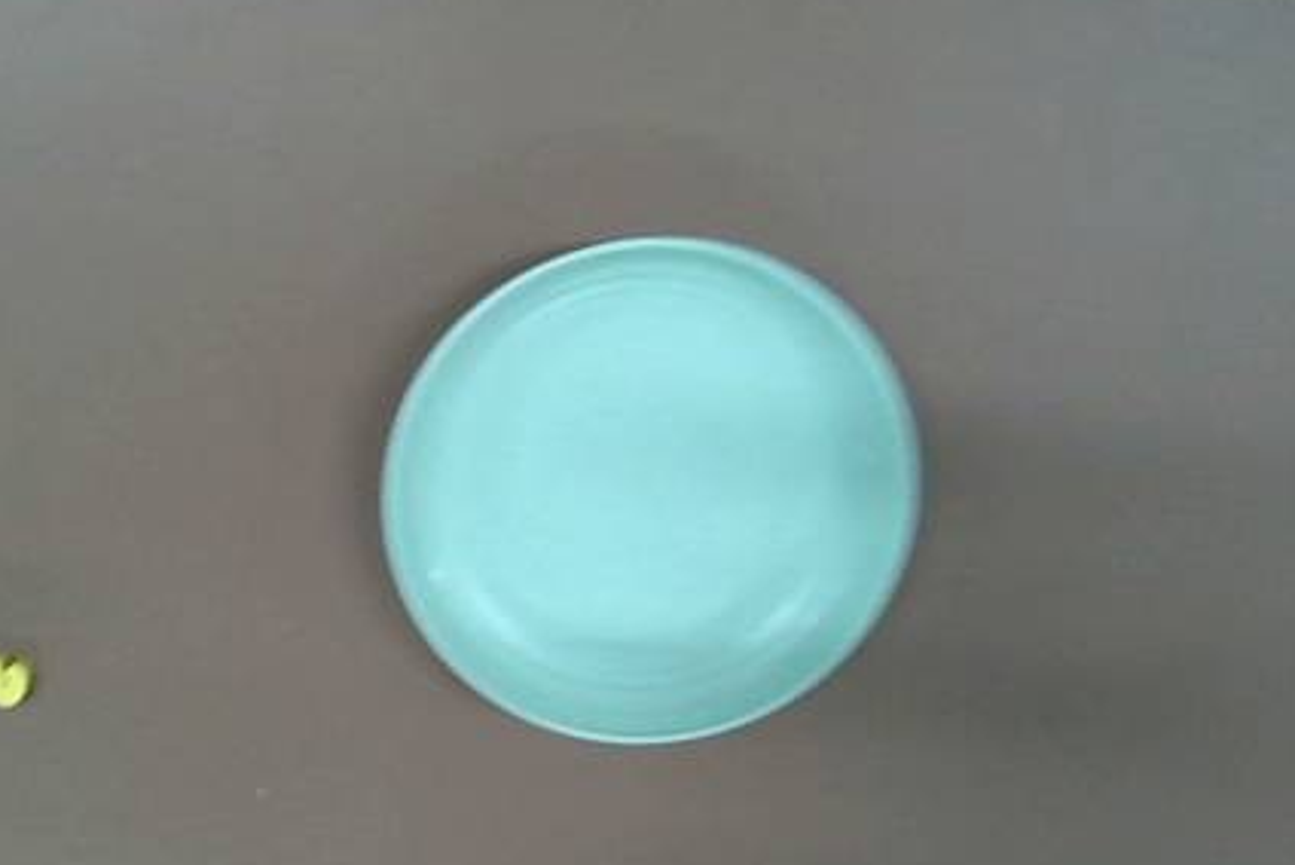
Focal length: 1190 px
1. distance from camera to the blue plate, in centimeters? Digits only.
46.2
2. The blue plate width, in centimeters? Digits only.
20.1
